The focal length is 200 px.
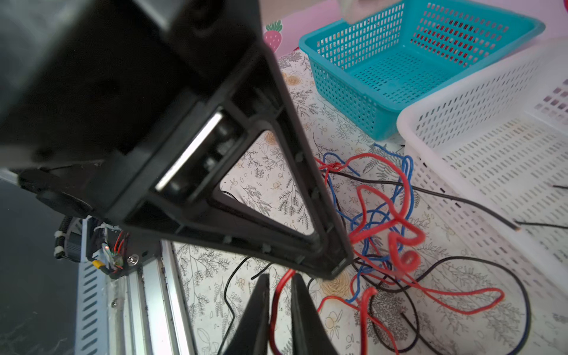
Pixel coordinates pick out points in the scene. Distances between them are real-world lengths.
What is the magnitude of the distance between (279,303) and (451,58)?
592 millimetres

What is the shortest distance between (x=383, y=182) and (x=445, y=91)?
0.457 ft

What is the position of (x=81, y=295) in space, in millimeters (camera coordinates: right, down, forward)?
(-277, 161, 276)

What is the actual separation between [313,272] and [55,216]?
493mm

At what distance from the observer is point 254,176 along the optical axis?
1.177ft

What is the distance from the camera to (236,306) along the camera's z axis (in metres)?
0.25

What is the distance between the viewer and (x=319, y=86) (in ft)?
1.43

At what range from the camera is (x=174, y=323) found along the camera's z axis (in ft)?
0.83

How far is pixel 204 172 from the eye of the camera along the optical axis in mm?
67

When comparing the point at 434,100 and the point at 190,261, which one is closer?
the point at 434,100

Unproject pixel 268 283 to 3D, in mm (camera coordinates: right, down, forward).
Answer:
(-6, 46, 87)

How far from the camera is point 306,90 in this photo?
475mm

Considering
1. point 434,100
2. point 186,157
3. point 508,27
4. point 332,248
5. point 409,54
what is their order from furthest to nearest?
point 409,54 > point 508,27 > point 434,100 > point 332,248 > point 186,157

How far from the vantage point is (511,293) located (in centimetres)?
23.1

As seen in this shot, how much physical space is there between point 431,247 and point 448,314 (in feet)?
0.23

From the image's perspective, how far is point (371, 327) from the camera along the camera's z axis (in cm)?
22.9

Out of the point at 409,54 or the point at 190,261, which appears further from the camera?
the point at 409,54

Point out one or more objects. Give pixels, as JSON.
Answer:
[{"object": "red strand", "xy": [274, 317]}]
